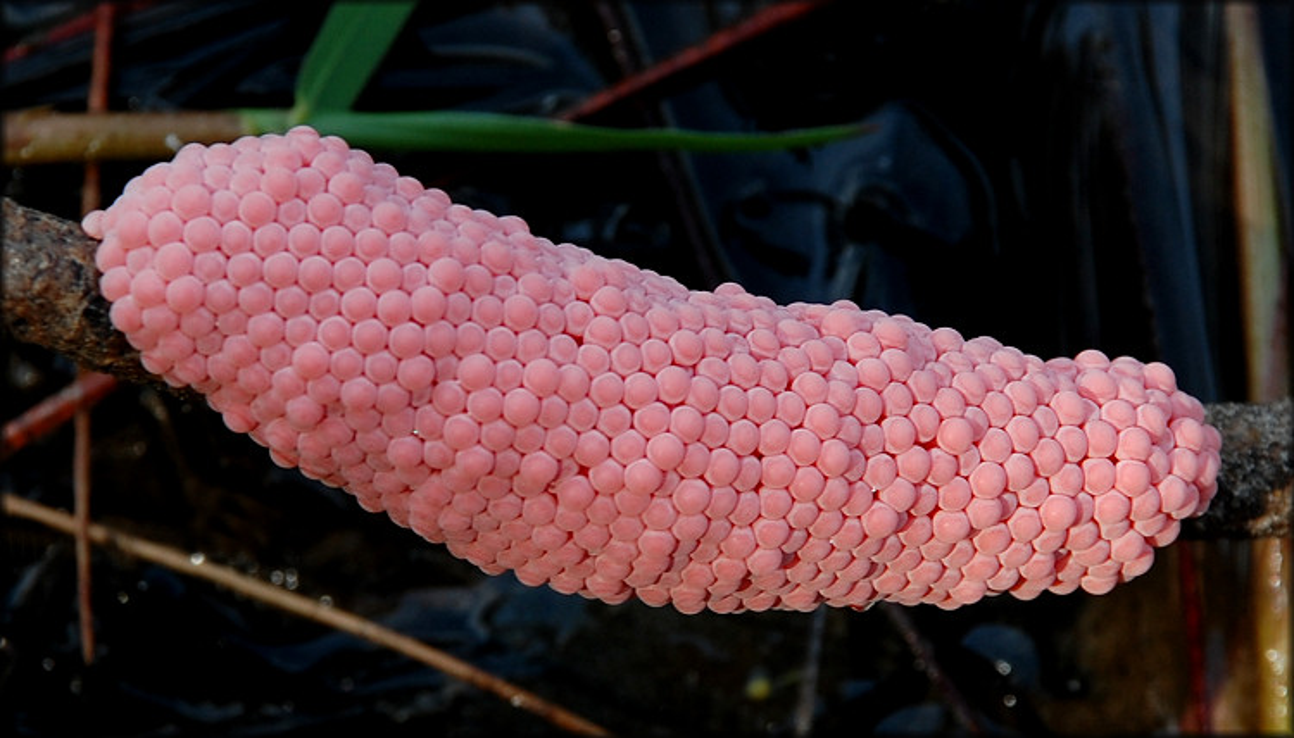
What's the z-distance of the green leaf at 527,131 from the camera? It's 133 mm away.
